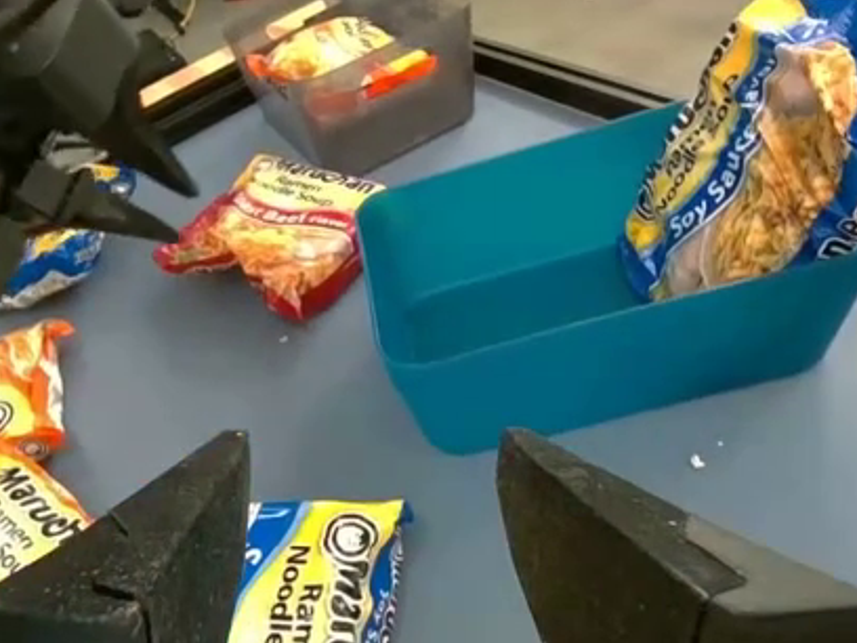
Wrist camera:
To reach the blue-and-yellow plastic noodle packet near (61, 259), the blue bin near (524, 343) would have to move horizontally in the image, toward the left.
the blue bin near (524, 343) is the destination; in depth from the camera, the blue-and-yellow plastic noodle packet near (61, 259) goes closer
